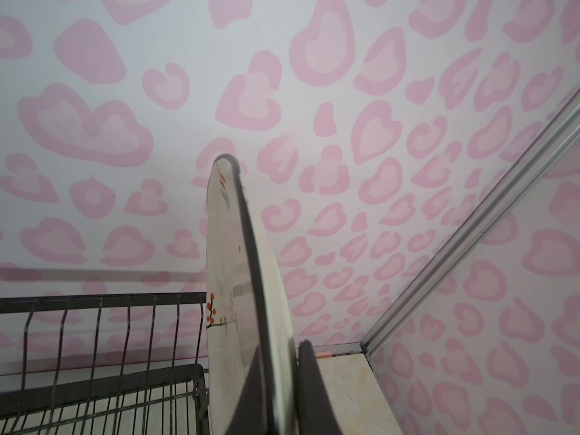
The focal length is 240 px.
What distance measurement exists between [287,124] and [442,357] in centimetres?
54.6

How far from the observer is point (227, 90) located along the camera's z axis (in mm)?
241

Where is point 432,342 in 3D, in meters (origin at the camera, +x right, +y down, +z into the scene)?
(0.308, 0.253, 0.537)

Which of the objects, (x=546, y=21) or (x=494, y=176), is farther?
(x=494, y=176)

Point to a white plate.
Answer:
(226,301)

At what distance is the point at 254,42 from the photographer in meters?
0.23

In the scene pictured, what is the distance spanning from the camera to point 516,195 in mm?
426

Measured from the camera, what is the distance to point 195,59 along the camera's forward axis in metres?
0.22

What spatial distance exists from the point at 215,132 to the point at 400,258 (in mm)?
414

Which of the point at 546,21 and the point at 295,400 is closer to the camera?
the point at 295,400

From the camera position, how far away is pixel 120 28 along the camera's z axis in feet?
0.64

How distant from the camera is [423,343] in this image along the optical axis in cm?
55.1

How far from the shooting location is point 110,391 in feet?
1.11

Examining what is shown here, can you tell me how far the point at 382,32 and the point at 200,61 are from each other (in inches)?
7.41

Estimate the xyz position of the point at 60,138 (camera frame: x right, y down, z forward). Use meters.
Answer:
(-0.214, -0.069, 0.218)

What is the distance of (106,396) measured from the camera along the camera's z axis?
1.111 feet

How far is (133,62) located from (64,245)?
0.689ft

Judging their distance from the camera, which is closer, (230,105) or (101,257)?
(230,105)
